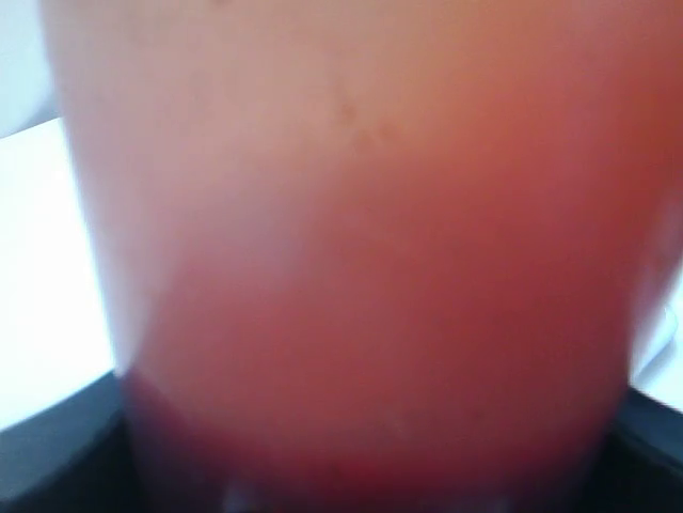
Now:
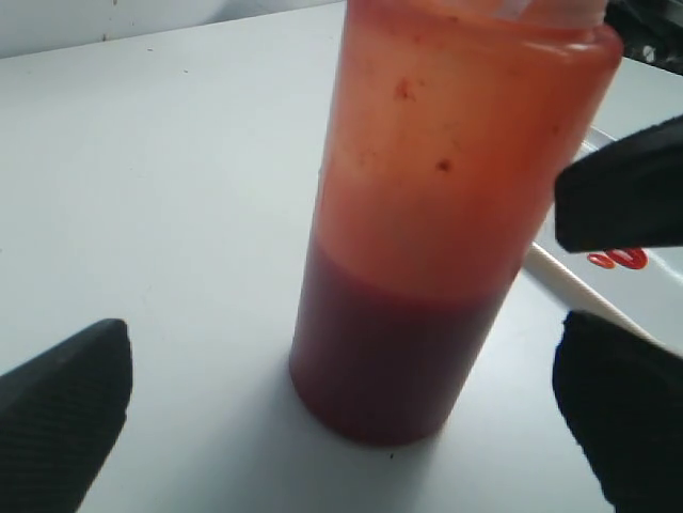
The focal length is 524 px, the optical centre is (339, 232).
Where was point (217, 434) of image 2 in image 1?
out of view
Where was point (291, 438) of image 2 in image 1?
out of view
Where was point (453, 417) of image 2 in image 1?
out of view
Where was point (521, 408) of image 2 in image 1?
out of view
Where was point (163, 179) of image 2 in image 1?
out of view
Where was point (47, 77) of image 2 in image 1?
out of view
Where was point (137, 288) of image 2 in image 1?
out of view
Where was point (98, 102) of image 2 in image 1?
out of view
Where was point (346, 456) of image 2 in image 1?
out of view
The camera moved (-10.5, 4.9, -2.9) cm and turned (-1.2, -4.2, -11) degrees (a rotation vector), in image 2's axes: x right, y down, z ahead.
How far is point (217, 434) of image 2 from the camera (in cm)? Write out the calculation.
Match in image 1: out of view, so can't triangulate
Depth ≈ 20.0 cm
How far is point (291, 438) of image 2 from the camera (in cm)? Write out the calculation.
Match in image 1: out of view, so can't triangulate
Depth ≈ 20.4 cm
